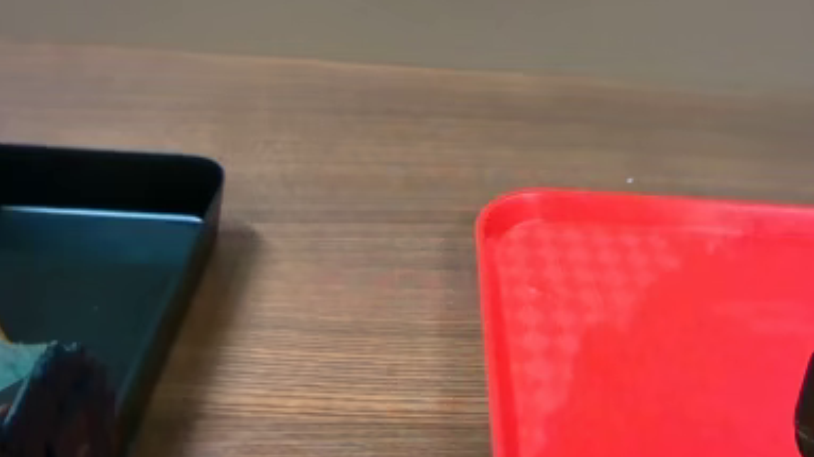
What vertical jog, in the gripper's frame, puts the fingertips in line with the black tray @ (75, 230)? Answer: Down by 13.3 cm
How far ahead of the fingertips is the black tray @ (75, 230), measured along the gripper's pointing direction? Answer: 24.3 cm
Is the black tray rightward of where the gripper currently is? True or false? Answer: False
